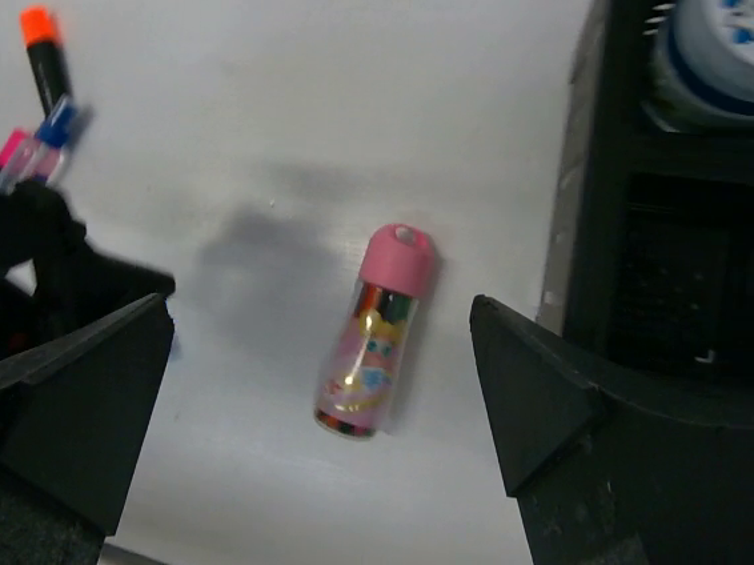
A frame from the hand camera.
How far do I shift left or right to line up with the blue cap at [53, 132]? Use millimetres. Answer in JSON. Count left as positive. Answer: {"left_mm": 228}
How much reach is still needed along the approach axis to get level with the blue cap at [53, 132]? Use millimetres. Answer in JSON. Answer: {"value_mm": 257}
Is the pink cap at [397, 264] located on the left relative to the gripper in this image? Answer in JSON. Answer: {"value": false}
